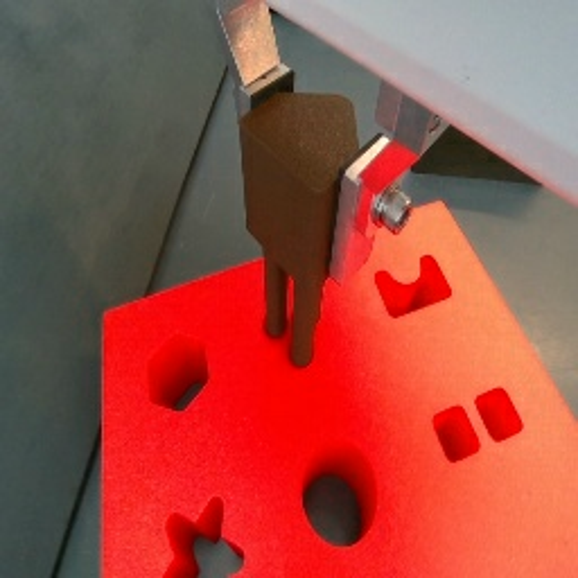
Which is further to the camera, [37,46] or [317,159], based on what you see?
[37,46]

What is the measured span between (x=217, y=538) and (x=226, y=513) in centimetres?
3.1

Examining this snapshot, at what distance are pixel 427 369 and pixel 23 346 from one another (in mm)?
229

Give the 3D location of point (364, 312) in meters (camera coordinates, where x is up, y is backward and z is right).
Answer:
(-0.009, -0.206, 0.048)

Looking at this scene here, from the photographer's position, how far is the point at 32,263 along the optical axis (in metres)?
0.216

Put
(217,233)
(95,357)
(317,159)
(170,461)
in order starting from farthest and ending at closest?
(217,233) → (95,357) → (170,461) → (317,159)

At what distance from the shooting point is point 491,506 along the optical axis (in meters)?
0.159

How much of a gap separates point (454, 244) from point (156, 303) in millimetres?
189

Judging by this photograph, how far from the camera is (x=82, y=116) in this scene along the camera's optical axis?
0.261 m

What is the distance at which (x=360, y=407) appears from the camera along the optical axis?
0.181m

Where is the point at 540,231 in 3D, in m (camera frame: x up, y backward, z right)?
(0.038, -0.295, 0.218)

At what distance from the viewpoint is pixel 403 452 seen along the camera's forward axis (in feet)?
0.559

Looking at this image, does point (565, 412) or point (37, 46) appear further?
point (37, 46)

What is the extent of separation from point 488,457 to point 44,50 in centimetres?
33.9

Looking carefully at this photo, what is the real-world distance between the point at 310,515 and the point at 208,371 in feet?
0.277

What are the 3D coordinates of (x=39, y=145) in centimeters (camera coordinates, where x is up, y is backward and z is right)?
(7.3, -23.4, -16.2)

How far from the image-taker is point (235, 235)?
30.1 cm

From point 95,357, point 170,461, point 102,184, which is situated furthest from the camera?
point 102,184

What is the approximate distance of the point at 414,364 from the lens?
7.50 inches

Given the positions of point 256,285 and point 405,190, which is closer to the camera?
point 256,285

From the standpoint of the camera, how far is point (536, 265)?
0.279m

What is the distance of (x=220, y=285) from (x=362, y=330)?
3.44 inches

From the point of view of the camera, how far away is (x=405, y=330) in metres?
0.200
